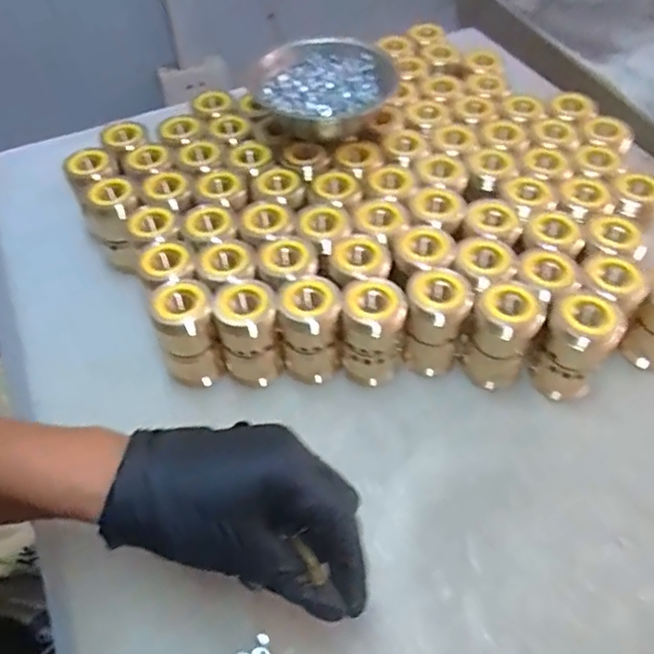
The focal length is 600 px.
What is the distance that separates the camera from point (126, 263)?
502 mm

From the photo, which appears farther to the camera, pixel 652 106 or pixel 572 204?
pixel 652 106

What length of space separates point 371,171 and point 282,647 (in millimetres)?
340

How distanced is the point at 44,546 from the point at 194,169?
0.966 ft

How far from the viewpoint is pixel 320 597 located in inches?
11.33

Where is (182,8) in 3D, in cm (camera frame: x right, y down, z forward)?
(-19.7, -43.3, 82.1)

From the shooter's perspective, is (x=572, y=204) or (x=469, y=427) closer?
(x=469, y=427)

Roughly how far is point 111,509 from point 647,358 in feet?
1.244

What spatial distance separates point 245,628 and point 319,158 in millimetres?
346

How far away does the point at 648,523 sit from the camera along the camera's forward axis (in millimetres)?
366

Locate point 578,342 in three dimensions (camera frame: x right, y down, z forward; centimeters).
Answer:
(16.1, 1.0, 38.5)

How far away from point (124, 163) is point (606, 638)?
0.470 metres

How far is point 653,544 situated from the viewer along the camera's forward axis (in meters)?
0.358

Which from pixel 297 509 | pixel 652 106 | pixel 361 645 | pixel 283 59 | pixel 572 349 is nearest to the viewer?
pixel 297 509

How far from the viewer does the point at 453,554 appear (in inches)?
13.94

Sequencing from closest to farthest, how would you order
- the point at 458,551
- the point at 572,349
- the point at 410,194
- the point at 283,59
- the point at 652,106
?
the point at 458,551 < the point at 572,349 < the point at 410,194 < the point at 283,59 < the point at 652,106

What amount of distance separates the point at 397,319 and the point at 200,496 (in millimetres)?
175

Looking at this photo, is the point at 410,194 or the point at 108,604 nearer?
the point at 108,604

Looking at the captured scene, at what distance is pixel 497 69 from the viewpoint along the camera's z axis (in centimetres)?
59.8

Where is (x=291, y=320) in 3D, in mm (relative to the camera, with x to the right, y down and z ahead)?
(-23, -4, 394)

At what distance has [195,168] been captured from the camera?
0.491 metres

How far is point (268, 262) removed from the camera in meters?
0.418

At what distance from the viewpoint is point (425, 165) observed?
486 mm
